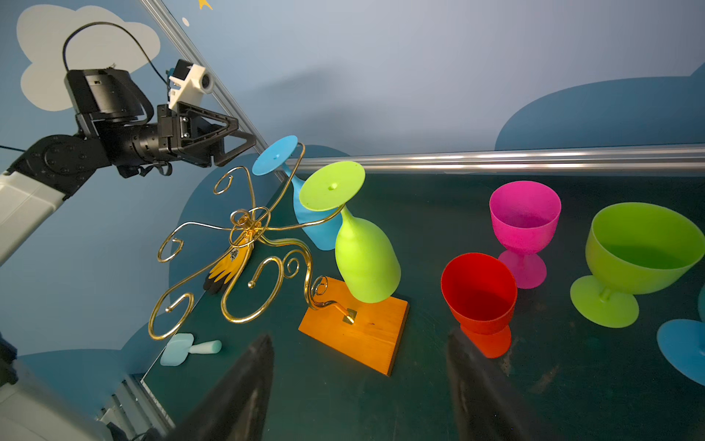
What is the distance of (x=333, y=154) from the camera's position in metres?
0.826

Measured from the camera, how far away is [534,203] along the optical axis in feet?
1.230

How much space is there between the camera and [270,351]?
0.304 ft

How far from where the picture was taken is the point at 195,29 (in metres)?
0.680

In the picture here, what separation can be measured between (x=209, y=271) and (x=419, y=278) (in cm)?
69.6

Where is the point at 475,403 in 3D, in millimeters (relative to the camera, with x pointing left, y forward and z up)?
(-37, 75, -58)

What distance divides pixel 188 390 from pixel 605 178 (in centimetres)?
99.0

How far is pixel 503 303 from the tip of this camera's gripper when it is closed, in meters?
0.325

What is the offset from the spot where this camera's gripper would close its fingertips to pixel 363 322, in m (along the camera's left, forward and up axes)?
(-0.017, 0.393, -0.171)

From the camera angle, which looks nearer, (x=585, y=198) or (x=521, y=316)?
(x=521, y=316)

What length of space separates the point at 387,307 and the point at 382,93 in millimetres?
446

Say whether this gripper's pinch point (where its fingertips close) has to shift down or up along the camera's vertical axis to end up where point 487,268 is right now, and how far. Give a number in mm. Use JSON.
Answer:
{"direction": "down", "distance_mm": 33}

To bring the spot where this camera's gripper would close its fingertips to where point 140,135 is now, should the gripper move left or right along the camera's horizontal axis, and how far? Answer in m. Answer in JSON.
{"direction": "left", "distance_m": 0.306}

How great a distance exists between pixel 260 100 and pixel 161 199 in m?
0.400

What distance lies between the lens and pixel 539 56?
41.6cm

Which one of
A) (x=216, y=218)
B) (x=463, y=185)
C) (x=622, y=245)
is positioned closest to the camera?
(x=622, y=245)

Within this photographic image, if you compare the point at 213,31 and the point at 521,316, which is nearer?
the point at 521,316

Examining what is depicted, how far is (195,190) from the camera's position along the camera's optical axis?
79.0 cm

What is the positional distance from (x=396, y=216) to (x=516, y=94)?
349mm

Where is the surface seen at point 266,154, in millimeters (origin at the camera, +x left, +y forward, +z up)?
(130, 364, 66)

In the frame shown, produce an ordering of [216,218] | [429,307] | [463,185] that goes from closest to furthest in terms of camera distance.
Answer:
[429,307] → [463,185] → [216,218]

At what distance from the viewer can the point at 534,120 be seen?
0.492 m

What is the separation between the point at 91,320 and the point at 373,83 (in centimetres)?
88.8

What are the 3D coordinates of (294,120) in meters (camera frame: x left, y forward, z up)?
(0.191, 0.782, 0.243)

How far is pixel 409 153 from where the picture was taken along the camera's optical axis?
0.684m

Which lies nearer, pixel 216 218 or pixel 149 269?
pixel 149 269

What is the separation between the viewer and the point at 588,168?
1.490ft
